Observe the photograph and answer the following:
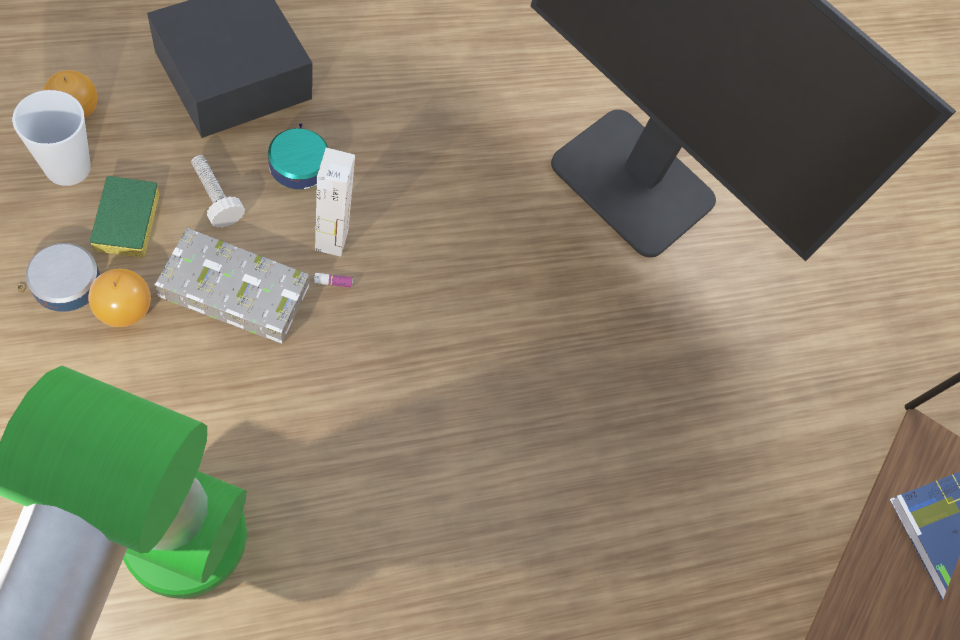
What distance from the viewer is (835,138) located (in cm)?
113.4

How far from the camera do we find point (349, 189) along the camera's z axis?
4.034ft

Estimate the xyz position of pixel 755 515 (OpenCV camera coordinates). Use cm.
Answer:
(36.3, 25.8, 128.9)

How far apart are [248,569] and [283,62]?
68.4cm

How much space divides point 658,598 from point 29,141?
96.8 cm

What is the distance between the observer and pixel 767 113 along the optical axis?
1189 mm

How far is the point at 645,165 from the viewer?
1439 mm

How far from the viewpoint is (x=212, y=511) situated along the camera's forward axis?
3.324 ft

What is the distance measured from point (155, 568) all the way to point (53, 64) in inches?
29.44

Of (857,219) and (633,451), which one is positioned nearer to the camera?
(633,451)

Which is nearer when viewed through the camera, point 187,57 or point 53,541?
point 53,541

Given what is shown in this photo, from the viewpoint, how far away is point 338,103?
144.8 centimetres

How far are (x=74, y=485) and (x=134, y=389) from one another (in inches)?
21.43

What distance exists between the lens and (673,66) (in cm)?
125.9

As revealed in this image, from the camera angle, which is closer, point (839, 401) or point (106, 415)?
point (106, 415)

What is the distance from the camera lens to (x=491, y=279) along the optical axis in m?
1.369

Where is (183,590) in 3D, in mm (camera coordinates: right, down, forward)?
(-334, 305, 1101)
